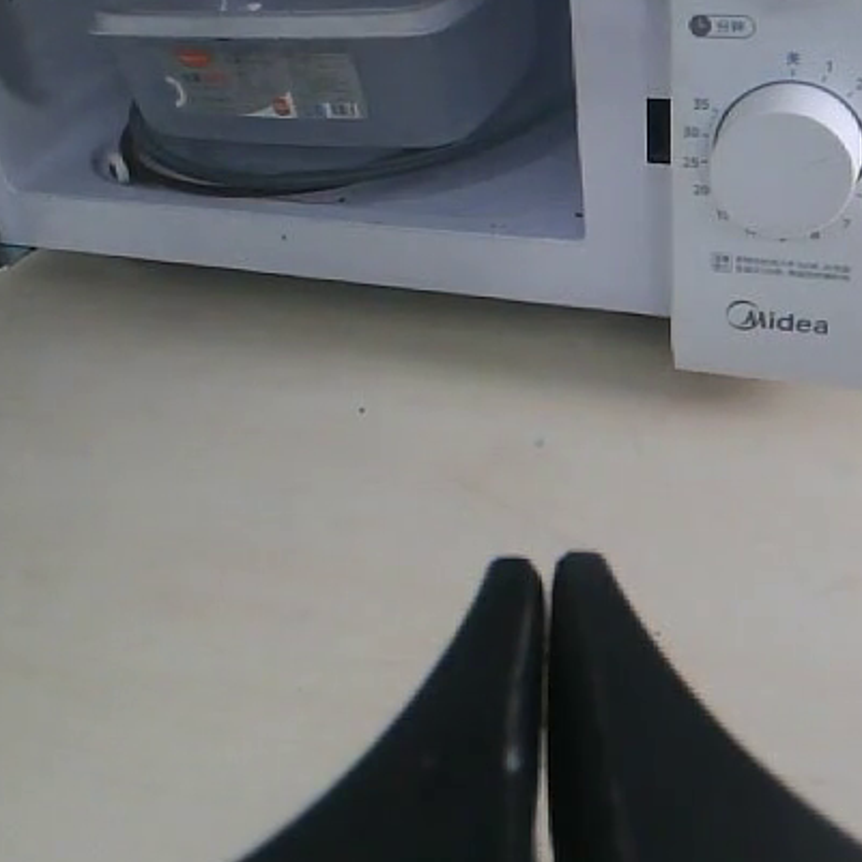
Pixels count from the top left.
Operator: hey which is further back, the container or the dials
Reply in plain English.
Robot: Of the pair the container and the dials, the one farther out is the container.
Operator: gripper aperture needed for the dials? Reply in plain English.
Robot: One of the dials has a width of 4.4 cm.
